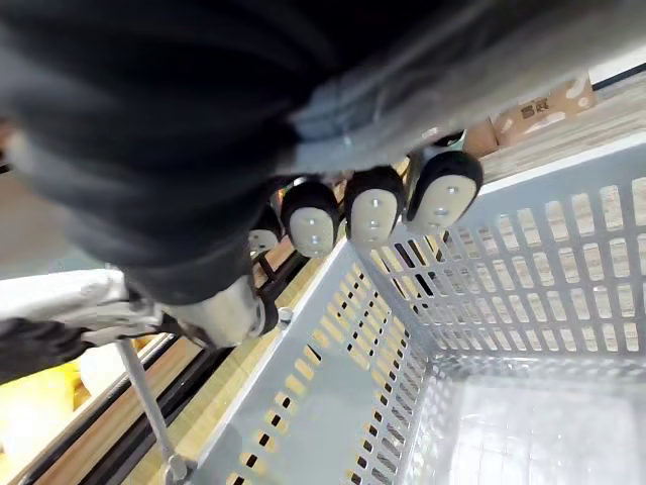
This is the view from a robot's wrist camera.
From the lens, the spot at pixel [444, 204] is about 3.5 in away.
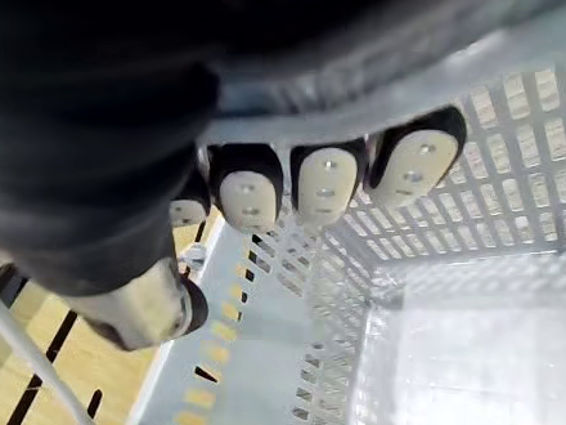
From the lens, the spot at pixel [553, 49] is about 2.1 in away.
